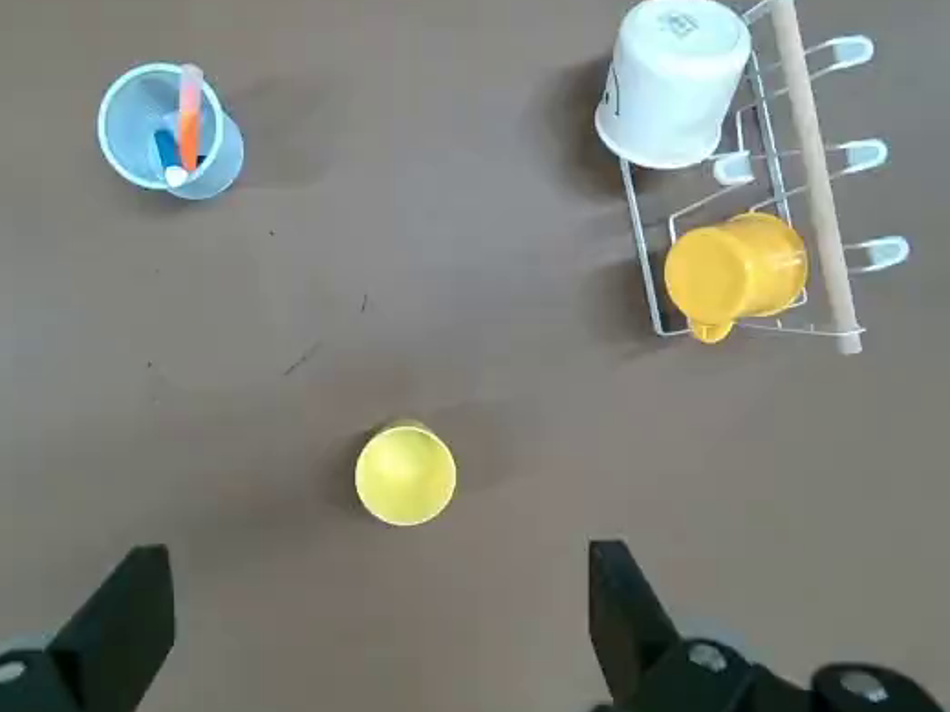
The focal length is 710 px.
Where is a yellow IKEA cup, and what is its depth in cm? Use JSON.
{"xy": [403, 473], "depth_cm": 60.4}
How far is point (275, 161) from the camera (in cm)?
60.9
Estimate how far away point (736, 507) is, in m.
0.629
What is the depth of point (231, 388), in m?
0.614
